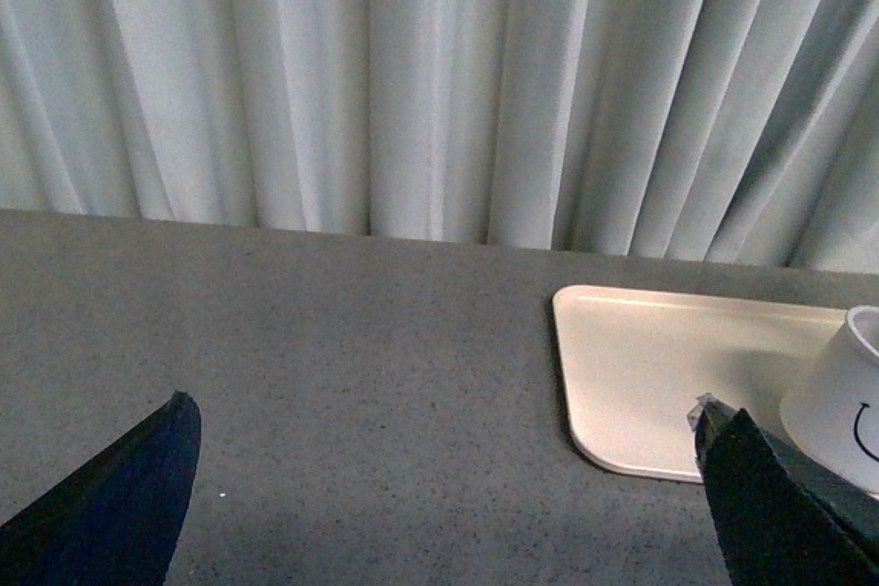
lateral move to align with the mug: right: 26.8 centimetres
the mug depth (from camera): 37.9 centimetres
